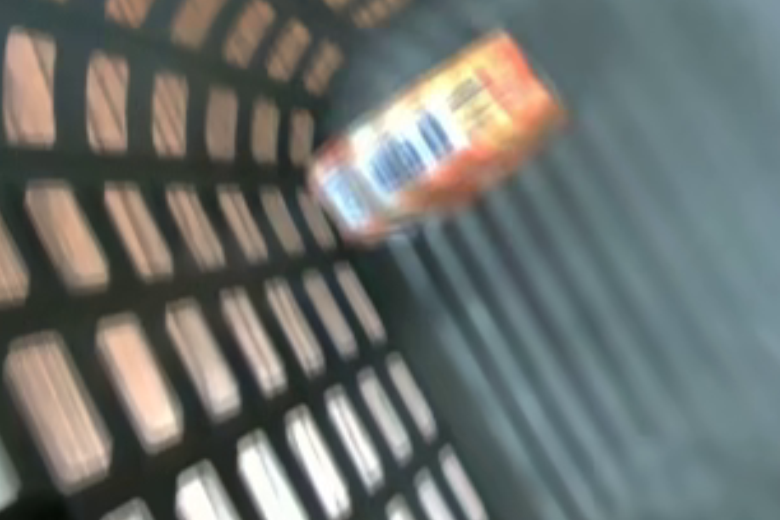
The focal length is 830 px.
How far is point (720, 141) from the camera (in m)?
0.27
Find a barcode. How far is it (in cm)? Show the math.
Pixel: (437, 138)
Endpoints: (372, 179), (443, 125)
Size in the image = √((443 − 372)² + (179 − 125)²) = 89 px
Physical size ≈ 2.6 cm
Depth = focal length × physical size / size in the image = 830 × 2.6 / 89 = 24.2 cm
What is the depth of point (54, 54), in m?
0.19
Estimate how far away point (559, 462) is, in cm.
28.4
